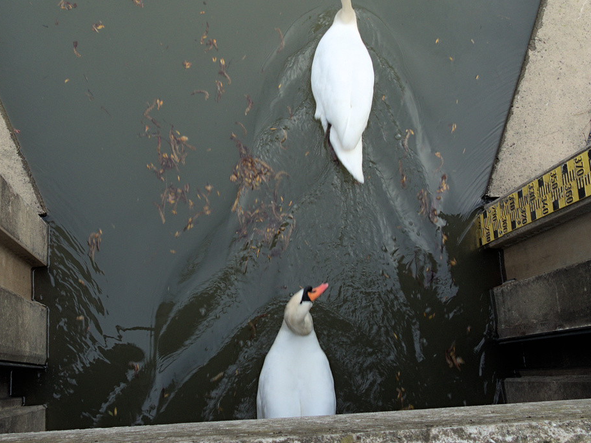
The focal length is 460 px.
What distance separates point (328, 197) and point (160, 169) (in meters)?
1.42

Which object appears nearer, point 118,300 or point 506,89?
point 118,300

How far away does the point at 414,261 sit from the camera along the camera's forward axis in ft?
13.0

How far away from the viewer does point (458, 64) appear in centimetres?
439

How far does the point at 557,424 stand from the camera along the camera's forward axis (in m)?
1.56

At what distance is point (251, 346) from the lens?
366cm

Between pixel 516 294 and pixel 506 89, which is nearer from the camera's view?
pixel 516 294

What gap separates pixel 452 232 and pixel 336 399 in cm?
171

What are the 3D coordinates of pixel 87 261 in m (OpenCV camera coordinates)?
(-1.68, 0.33, 3.60)

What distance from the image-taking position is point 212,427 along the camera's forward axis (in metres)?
1.74

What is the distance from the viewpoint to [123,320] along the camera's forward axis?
3530mm

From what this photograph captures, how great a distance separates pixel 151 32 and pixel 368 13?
6.52ft

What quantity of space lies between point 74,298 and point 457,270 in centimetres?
317

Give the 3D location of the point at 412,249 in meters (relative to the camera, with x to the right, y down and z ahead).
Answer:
(0.97, 0.24, 3.97)

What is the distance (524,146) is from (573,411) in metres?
3.11

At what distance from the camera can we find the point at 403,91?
4.24 metres

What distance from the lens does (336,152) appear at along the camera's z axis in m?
3.83

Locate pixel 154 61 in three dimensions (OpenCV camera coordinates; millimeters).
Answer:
(-1229, -1390, 3944)

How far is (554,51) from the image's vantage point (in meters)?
4.45

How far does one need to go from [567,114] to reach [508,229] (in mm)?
1409

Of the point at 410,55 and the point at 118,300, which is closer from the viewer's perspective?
the point at 118,300
